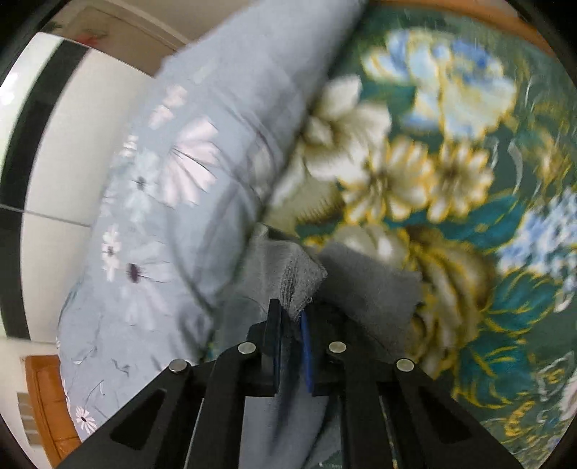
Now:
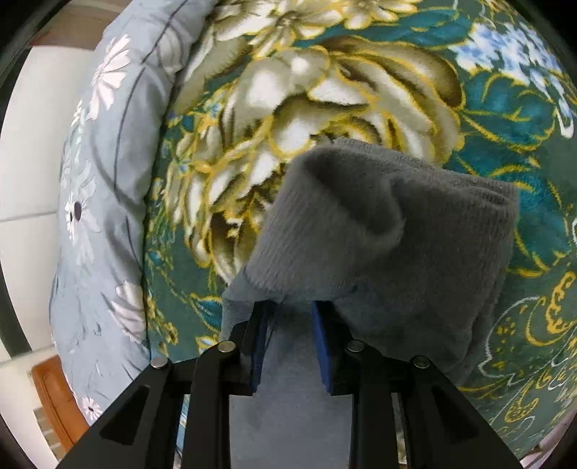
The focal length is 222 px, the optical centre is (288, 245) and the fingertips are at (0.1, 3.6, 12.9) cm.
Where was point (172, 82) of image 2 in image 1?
[260, 205]
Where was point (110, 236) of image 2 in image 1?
[182, 326]
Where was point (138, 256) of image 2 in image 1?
[203, 344]
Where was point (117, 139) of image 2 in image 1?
[203, 250]
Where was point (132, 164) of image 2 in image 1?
[214, 276]
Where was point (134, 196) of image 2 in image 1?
[212, 301]
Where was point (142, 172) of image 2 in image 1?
[222, 283]
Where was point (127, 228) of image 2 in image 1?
[199, 324]
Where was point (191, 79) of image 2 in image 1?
[280, 209]
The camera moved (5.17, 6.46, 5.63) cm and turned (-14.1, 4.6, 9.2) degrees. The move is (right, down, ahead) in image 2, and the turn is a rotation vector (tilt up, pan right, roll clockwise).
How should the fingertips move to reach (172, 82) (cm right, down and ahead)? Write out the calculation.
Match in image 1: (260, 205)
Lens distortion: too large to triangulate
Depth by eye: about 14.2 cm
Right of the camera: about -10.7 cm
Down from the camera: about -15.1 cm
From the fingertips = (right, down, depth) - fingertips = (-10.7, -15.1, 14.2) - (0.1, 3.6, 12.9) = (-10.8, -18.7, 1.3) cm
Between the fingers? no
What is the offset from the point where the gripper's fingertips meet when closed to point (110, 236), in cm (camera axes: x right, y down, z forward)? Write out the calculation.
Match in image 1: (182, 326)
Lens distortion: too large to triangulate
Depth by eye: about 17.0 cm
Right of the camera: about -17.9 cm
Down from the camera: about -1.0 cm
From the fingertips = (right, down, depth) - fingertips = (-17.9, -1.0, 17.0) - (0.1, 3.6, 12.9) = (-18.0, -4.6, 4.1) cm
Between the fingers? no
